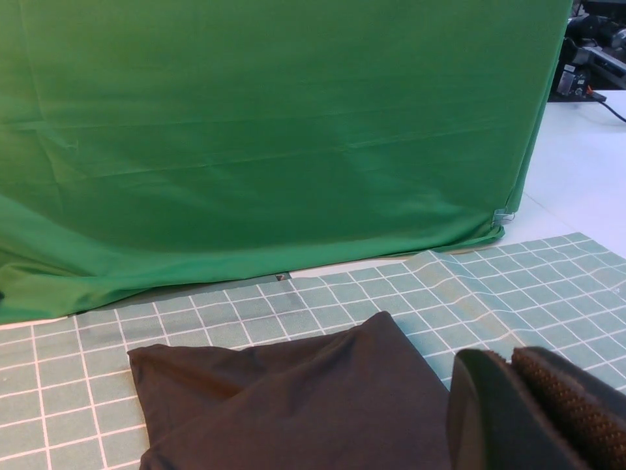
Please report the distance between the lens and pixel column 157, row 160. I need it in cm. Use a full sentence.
In this image, the depth of pixel column 157, row 160 is roughly 71.4 centimetres.
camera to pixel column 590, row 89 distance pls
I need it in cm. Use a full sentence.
From where the picture was taken, pixel column 590, row 89 is about 203.3 centimetres away.
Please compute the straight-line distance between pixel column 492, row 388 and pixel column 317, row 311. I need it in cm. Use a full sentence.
Pixel column 492, row 388 and pixel column 317, row 311 sit about 68.8 centimetres from each other.
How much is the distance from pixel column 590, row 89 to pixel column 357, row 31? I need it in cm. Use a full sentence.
distance from pixel column 590, row 89 to pixel column 357, row 31 is roughly 157.7 centimetres
